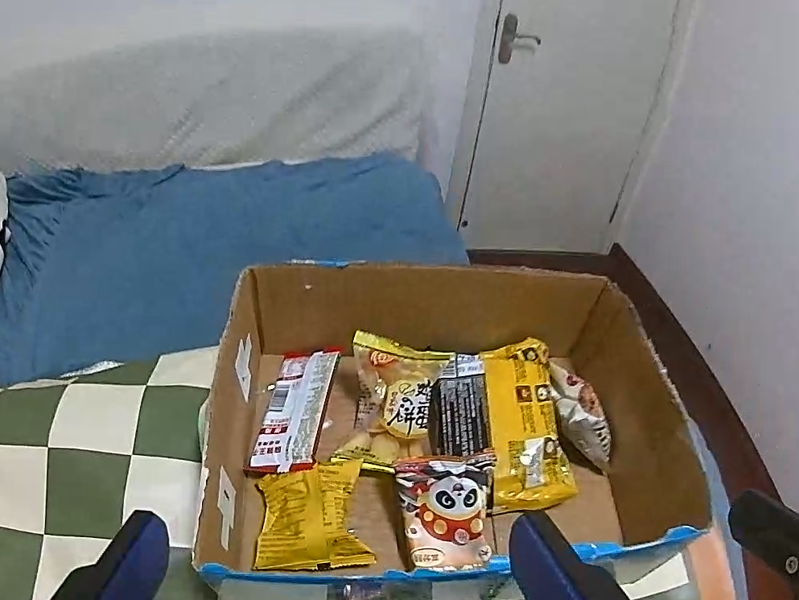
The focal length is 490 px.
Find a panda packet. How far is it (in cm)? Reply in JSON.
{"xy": [446, 513], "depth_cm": 33.1}
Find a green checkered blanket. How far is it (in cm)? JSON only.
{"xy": [28, 477], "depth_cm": 34.5}
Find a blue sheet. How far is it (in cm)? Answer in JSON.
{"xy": [213, 251], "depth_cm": 114.0}
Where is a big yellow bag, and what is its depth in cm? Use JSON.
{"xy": [527, 420], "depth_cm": 36.9}
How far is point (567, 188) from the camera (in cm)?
176.8
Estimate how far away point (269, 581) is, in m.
0.240
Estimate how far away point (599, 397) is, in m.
0.412
